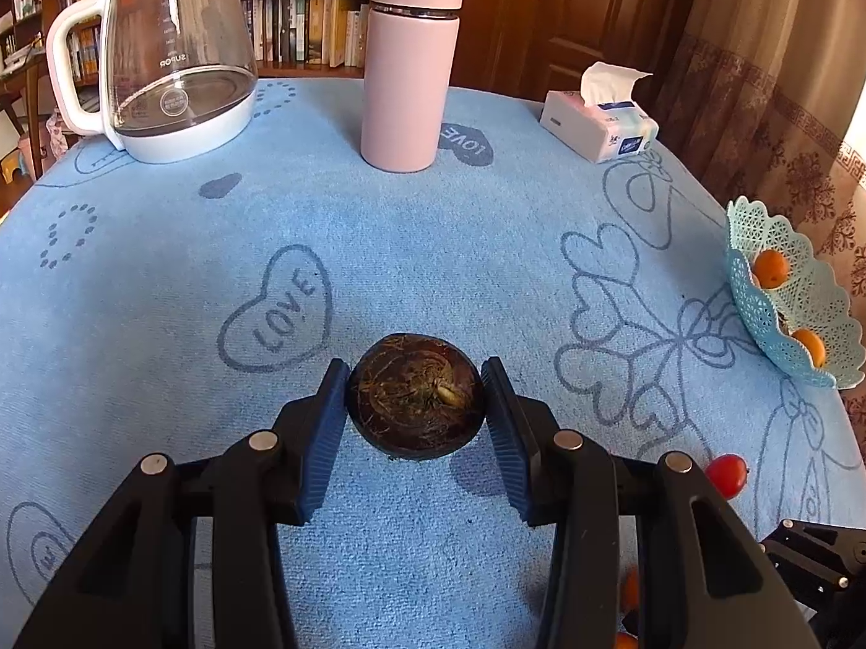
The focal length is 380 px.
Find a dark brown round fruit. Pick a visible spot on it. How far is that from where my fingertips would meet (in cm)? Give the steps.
Where the fingertips would meet: at (415, 369), depth ≈ 13.1 cm
Dark brown round fruit: at (413, 391), depth ≈ 10.4 cm
Ahead = object depth − fingertip depth = 10.4 − 13.1 = -2.7 cm
Right of the fingertips ≈ 0.0 cm
Down from the fingertips ≈ -0.1 cm
Total distance = √(ahead² + right² + down²) = √((-2.7)² + 0.0² + (-0.1)²) = 2.7 cm
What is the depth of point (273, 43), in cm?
94.6
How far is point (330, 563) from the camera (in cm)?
11.2
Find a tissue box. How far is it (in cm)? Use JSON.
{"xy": [606, 131], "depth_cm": 33.3}
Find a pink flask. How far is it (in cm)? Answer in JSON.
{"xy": [413, 22], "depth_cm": 20.9}
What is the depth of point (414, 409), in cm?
10.2
